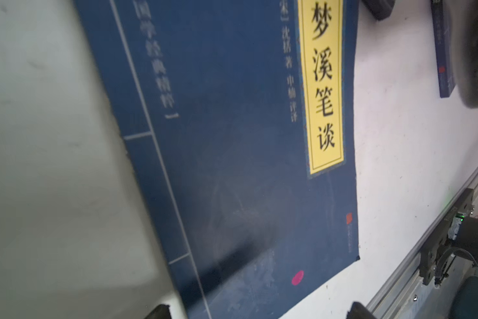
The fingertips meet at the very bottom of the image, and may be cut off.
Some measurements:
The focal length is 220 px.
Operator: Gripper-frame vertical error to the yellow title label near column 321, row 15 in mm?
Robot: 115 up
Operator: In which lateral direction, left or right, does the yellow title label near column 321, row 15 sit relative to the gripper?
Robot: right
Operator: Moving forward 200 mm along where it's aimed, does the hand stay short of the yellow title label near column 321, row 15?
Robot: no
